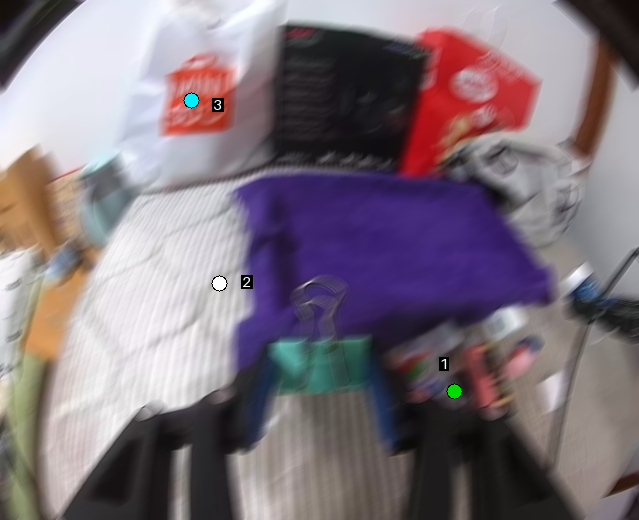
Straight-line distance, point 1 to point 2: 22.5 cm.
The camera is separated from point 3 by 23.6 cm.
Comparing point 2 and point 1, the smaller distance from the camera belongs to point 1.
